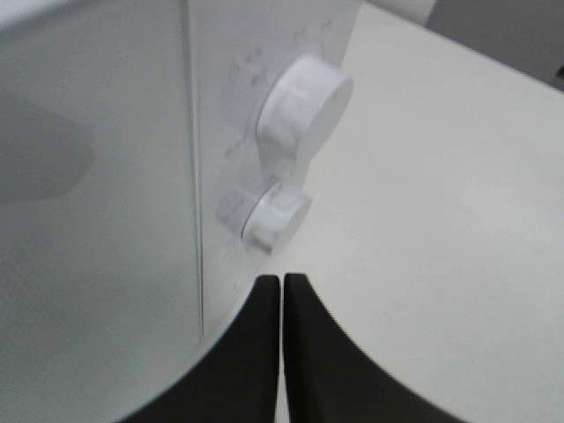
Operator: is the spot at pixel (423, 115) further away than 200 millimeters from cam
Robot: yes
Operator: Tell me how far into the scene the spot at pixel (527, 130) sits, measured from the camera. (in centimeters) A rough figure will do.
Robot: 47
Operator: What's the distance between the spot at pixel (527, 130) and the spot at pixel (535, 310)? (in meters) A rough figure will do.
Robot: 0.22
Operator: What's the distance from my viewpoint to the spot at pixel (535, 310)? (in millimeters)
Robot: 336
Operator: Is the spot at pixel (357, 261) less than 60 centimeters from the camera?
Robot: yes
